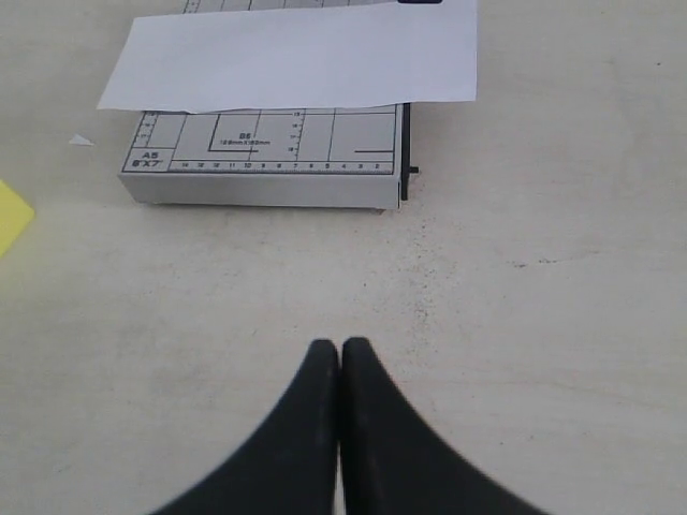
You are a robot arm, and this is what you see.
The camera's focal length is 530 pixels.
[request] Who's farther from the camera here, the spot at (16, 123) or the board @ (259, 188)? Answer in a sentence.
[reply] Between the spot at (16, 123) and the board @ (259, 188), the greater distance from the camera belongs to the spot at (16, 123).
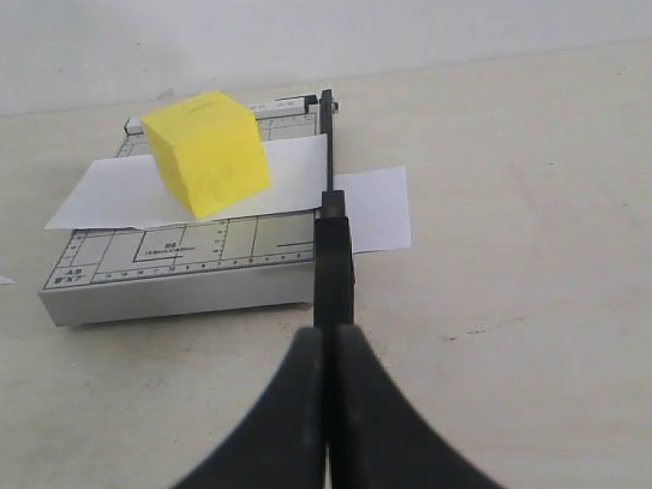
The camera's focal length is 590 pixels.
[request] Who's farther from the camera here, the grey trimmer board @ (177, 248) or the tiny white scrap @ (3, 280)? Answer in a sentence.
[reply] Between the grey trimmer board @ (177, 248) and the tiny white scrap @ (3, 280), the greater distance from the camera belongs to the tiny white scrap.
